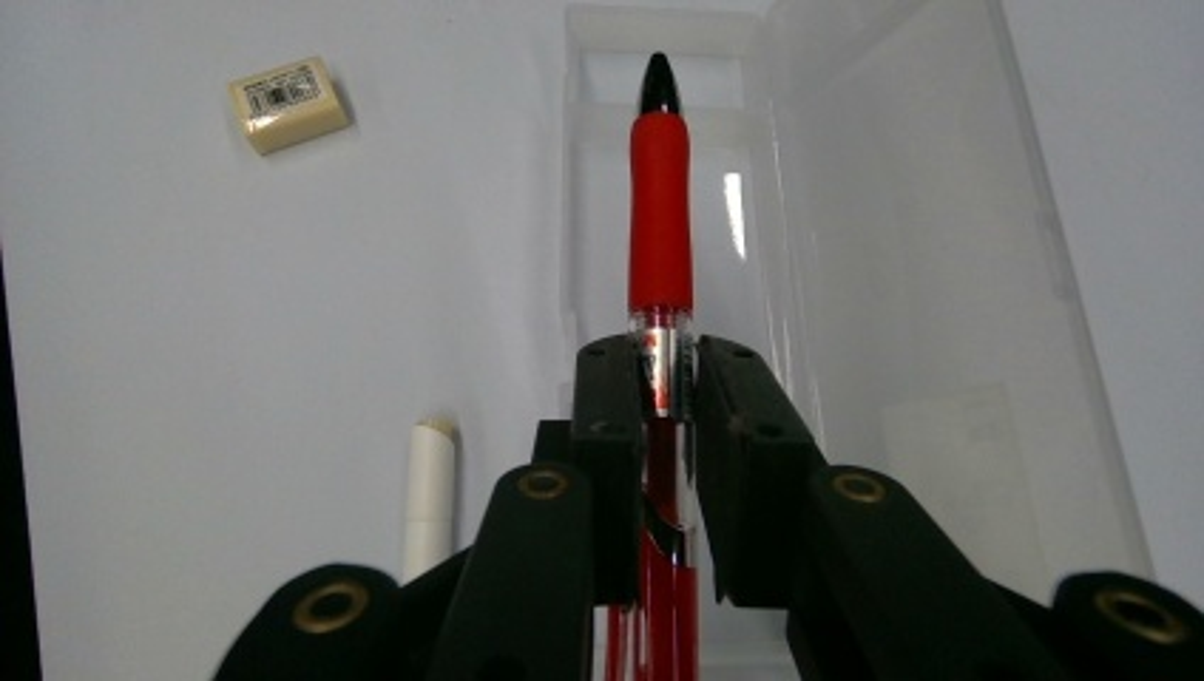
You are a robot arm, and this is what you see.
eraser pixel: 291,100
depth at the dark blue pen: not found
